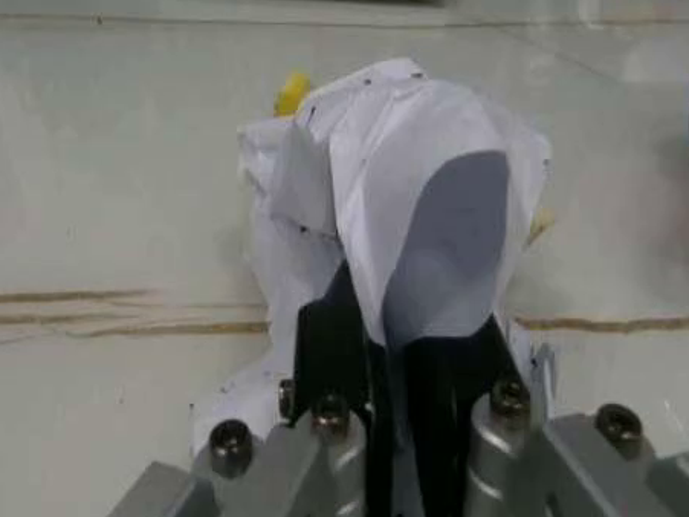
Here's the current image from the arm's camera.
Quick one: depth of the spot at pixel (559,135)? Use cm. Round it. 28cm
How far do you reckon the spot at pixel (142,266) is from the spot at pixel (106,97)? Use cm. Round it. 17cm
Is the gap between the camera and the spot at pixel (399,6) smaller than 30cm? No
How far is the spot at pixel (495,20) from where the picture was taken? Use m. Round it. 0.41m
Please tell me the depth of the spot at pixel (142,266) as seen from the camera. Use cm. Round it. 21cm
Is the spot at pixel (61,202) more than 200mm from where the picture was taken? Yes
